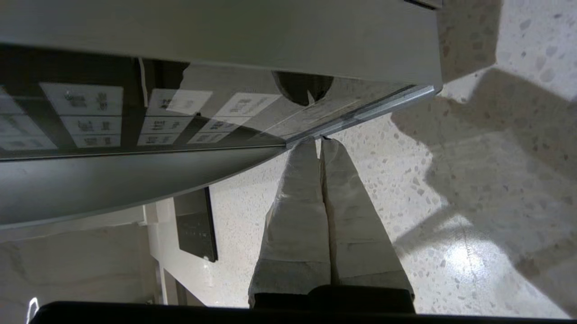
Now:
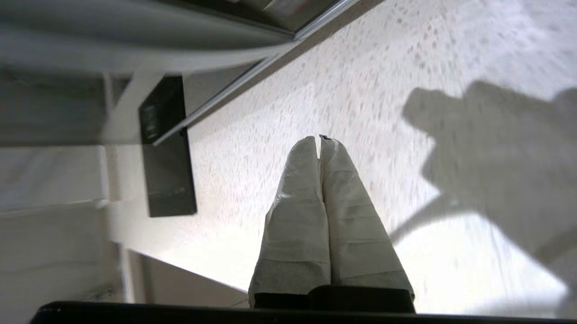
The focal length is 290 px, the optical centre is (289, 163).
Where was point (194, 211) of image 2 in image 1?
[216, 258]
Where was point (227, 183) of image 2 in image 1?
[242, 242]
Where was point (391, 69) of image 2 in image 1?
[390, 183]
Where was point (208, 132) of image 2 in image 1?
[225, 188]
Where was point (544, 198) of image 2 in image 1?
out of view
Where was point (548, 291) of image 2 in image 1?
out of view
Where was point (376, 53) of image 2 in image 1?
[374, 162]
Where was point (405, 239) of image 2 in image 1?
out of view
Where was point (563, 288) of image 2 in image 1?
out of view
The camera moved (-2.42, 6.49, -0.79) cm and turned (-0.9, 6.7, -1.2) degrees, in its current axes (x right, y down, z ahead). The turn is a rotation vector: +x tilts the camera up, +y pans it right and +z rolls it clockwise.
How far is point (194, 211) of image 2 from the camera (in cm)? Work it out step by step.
In image 1: (216, 258)
Lens distortion: small
With the camera's turn undone = (216, 258) rotated by (0.9, -6.7, 1.2) degrees = (177, 255)
Disparity in y = 255 - 211 = 44 px
Pixels from centre = 255 - 163 = 92 px
Depth = (focal length * move down - pixels from centre * move ahead) / disparity = (290 * 6.49 - 92 * (-0.79)) / 44 = (1882.1 - (-72.68)) / 44 = 1954.78 / 44 = 44.4 cm
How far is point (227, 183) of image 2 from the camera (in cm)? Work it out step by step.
In image 1: (242, 242)
Lens distortion: small
With the camera's turn undone = (242, 242) rotated by (0.9, -6.7, 1.2) degrees = (205, 238)
Disparity in y = 238 - 183 = 55 px
Pixels from centre = 238 - 163 = 75 px
Depth = (focal length * move down - pixels from centre * move ahead) / disparity = (290 * 6.49 - 75 * (-0.79)) / 55 = (1882.1 - (-59.25)) / 55 = 1941.35 / 55 = 35.3 cm
